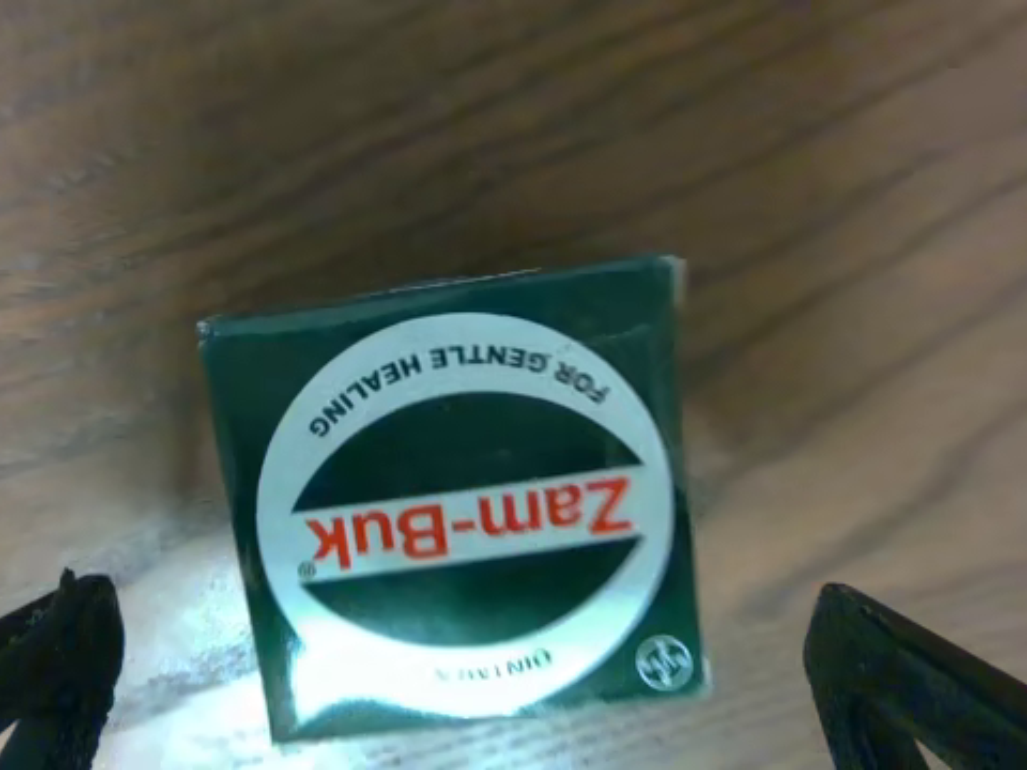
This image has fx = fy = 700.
1. gripper aperture needed for the dark green Zam-Buk box?
Somewhere near 2.3 inches.
2. Please report the distance between the lens and the dark green Zam-Buk box.
It's about 3.5 inches away.
